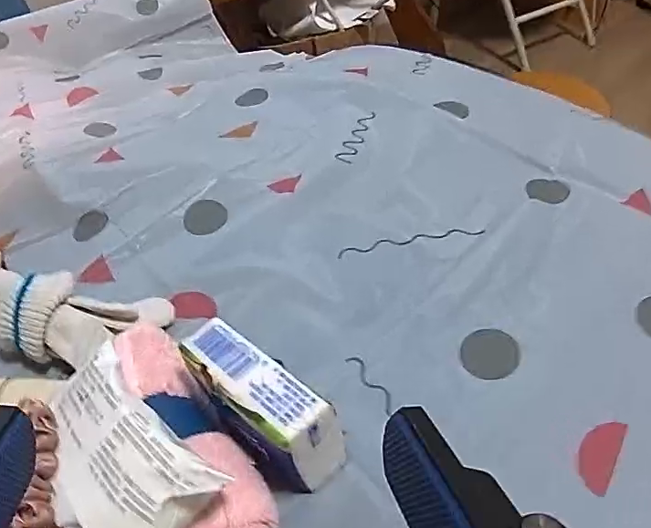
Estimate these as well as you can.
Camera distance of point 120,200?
40.5 centimeters
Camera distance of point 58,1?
105.6 centimeters
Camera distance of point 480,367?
26.5 centimeters
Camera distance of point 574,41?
157.5 centimeters
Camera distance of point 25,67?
60.1 centimeters
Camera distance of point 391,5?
98.1 centimeters
